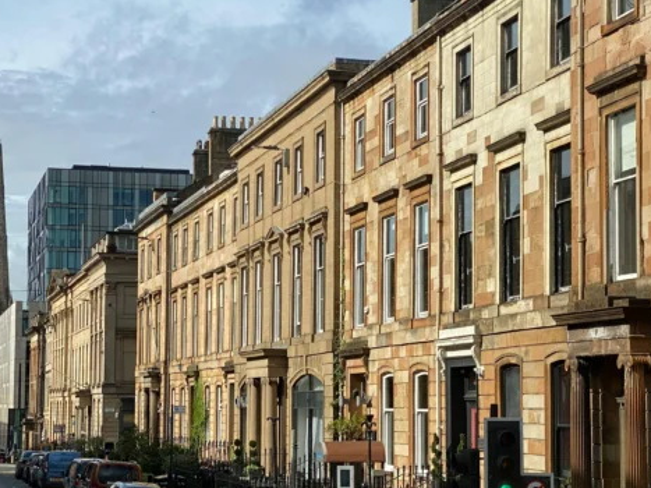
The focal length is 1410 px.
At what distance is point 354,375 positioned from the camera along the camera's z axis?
40.1 meters

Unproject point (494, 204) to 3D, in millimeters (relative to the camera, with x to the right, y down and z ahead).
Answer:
(3631, -854, 30488)

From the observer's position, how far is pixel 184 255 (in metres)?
66.2

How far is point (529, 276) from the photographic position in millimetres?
28718

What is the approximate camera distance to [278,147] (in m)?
48.6

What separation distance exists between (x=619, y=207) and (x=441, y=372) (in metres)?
9.76

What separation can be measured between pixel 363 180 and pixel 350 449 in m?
9.17

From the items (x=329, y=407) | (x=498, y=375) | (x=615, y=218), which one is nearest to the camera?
(x=615, y=218)

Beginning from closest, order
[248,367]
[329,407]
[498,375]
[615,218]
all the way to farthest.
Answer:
1. [615,218]
2. [498,375]
3. [329,407]
4. [248,367]

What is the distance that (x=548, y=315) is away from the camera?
90.6ft

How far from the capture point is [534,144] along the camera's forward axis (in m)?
28.7

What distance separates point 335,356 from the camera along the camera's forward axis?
137 ft

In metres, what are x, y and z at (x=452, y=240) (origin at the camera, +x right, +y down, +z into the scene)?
(2.94, -0.08, 32.78)

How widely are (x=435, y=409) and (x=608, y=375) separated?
9294mm

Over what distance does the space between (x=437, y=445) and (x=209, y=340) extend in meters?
29.1

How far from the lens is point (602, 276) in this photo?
81.0ft

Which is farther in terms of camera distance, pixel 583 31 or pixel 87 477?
pixel 87 477

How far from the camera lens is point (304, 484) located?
41.3m

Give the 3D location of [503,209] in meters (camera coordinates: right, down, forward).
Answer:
(3.82, -0.73, 30.34)

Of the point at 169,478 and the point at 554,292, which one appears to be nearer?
the point at 554,292

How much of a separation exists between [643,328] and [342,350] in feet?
59.1

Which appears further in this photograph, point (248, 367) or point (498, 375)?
point (248, 367)

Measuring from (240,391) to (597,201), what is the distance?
101 ft
